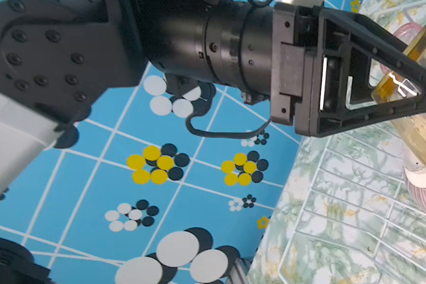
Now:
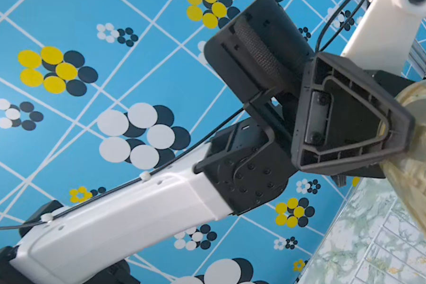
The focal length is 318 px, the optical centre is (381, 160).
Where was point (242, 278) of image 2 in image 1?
[202, 247]
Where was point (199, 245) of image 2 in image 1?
[140, 224]
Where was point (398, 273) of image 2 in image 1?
[356, 215]
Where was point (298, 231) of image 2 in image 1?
[254, 187]
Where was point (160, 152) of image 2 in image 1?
hidden
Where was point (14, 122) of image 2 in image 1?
out of view
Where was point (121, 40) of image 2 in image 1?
out of view
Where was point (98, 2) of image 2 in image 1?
out of view
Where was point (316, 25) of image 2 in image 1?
out of view
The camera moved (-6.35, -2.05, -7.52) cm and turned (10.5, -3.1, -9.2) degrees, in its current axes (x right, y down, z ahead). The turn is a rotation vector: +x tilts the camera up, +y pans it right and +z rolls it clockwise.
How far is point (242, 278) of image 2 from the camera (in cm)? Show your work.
Match in image 1: (202, 247)
Lens distortion: small, but non-square pixels can throw off triangulation
Depth by eye ≈ 77.3 cm
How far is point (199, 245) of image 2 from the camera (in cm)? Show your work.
Match in image 1: (140, 224)
Lens distortion: small
With the camera's turn undone = (140, 224) rotated by (-10.5, 3.1, 9.2) degrees = (145, 244)
Disparity in x = 145 - 199 = -54 px
Pixels from centre = 145 - 381 = -236 px
Depth = (focal length × move right - pixels from centre × move ahead) / disparity = (318 × (-6.35) - (-236) × (-7.52)) / (-54) = (-2019.3 - 1774.72) / (-54) = -3794.02 / (-54) = 70.3 cm
